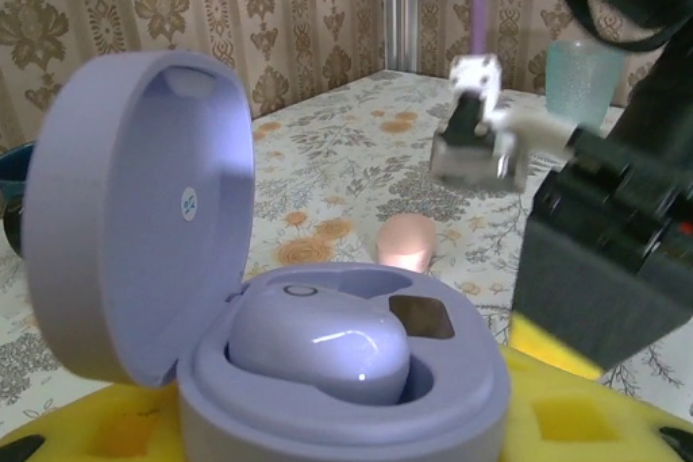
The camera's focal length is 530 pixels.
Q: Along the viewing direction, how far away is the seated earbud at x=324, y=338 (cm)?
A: around 5.6 cm
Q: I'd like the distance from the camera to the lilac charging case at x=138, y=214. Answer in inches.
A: around 2.7 in
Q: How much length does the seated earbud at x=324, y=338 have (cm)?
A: around 2.1 cm
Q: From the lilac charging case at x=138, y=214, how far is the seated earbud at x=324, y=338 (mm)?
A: around 30 mm
